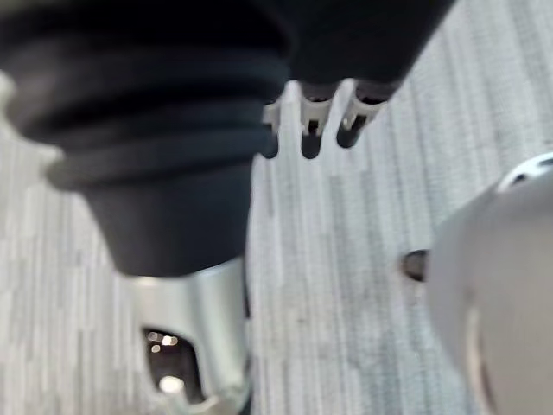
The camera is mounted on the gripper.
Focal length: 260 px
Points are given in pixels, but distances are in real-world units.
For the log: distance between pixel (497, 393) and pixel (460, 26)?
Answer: 638 mm
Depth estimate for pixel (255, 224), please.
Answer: 628 mm
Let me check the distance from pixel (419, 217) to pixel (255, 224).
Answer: 346 mm
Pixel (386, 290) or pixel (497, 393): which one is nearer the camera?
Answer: pixel (497, 393)
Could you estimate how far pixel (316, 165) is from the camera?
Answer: 581 mm
